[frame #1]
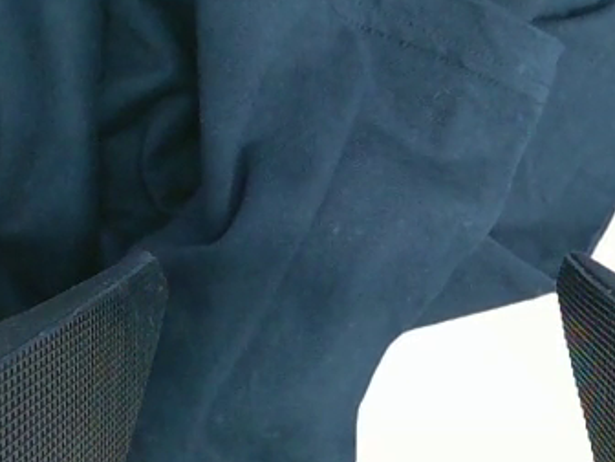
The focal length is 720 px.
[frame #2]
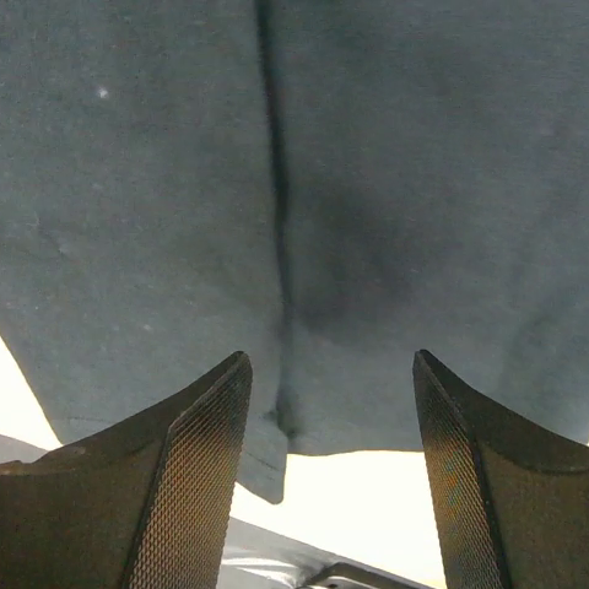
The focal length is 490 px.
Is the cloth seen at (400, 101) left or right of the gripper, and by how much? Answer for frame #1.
1.0 centimeters to the right, roughly.
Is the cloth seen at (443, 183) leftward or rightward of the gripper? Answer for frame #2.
Right!
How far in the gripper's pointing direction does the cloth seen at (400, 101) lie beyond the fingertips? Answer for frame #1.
Around 7.0 centimeters to go.
